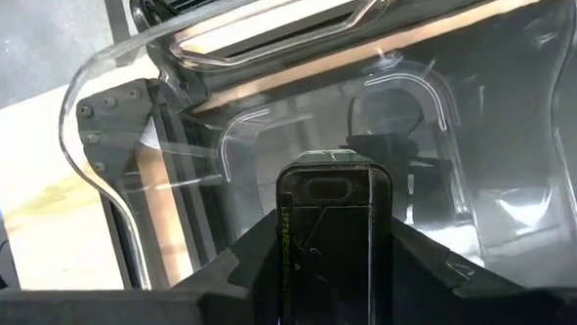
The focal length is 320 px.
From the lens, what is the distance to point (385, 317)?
83 millimetres

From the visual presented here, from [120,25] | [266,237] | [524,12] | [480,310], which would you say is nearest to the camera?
[480,310]

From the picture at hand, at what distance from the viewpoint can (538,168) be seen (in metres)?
0.175

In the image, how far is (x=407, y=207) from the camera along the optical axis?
0.631ft

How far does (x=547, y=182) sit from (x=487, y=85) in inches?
2.57

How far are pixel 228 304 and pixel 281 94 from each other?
174 mm

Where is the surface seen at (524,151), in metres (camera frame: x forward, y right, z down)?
(0.176, 0.137, -0.006)

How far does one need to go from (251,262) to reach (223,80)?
16.1cm

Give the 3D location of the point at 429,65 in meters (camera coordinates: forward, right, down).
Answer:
(0.187, 0.084, -0.058)

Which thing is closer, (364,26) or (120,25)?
(364,26)

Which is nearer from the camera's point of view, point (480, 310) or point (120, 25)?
point (480, 310)

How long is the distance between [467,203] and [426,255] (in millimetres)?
137

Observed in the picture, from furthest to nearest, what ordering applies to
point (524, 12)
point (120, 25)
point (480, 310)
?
point (120, 25), point (524, 12), point (480, 310)

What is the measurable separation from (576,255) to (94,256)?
32.6cm

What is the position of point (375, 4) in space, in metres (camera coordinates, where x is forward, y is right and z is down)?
(0.174, 0.048, -0.088)

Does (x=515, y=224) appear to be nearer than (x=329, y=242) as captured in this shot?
No

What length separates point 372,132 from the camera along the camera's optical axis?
0.641ft

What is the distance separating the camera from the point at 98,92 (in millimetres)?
214

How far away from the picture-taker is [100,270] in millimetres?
249

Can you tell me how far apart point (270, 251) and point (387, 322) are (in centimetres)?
3.9

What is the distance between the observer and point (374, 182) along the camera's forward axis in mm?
82

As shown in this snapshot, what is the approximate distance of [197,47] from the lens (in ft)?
0.618

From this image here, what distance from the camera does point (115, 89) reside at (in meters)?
0.210
